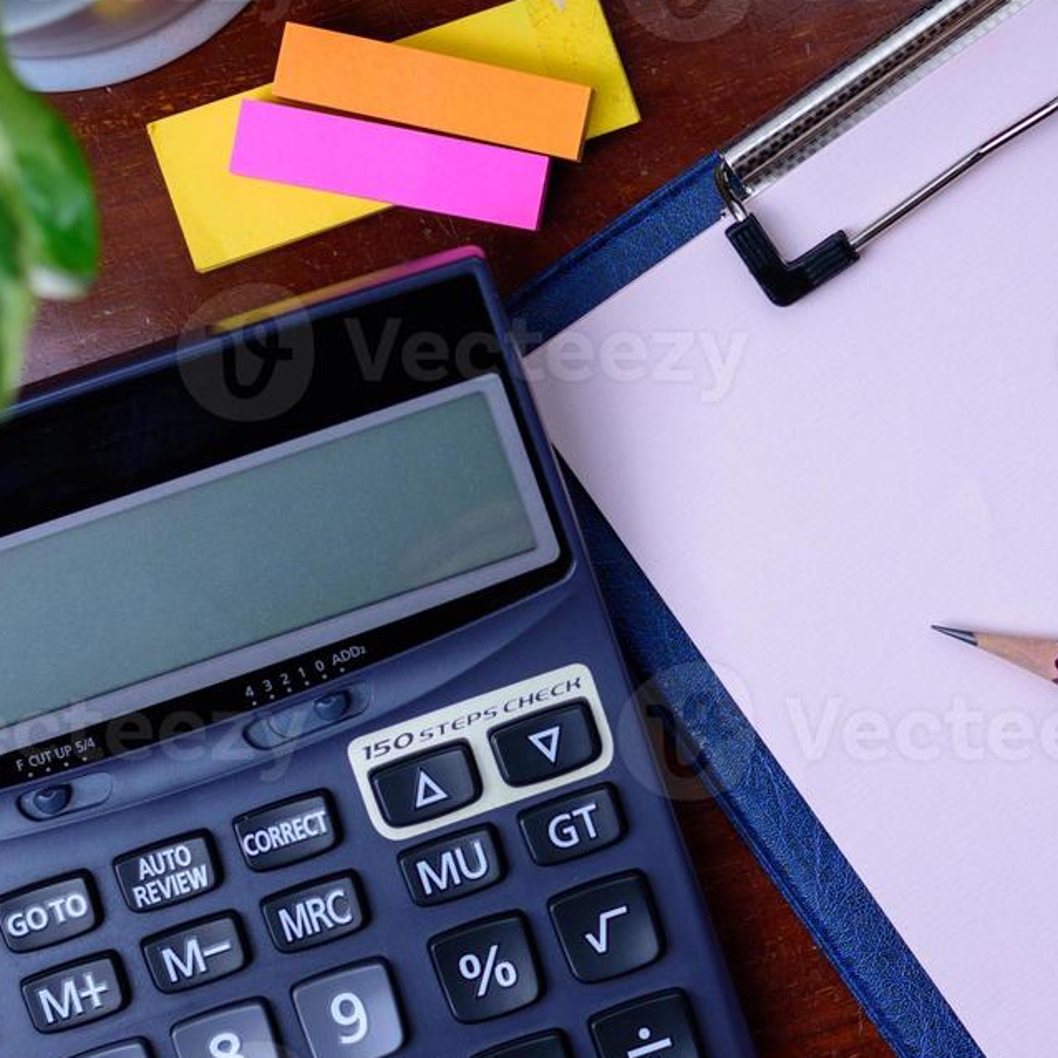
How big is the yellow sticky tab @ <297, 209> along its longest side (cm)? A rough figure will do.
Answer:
8 cm.
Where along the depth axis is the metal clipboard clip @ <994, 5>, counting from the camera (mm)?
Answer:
405 mm.
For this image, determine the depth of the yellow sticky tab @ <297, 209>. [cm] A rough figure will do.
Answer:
40 cm.
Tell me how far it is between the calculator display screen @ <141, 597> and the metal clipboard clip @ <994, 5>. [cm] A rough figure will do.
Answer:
17 cm.
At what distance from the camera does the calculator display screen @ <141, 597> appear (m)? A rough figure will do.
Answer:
0.38 m.
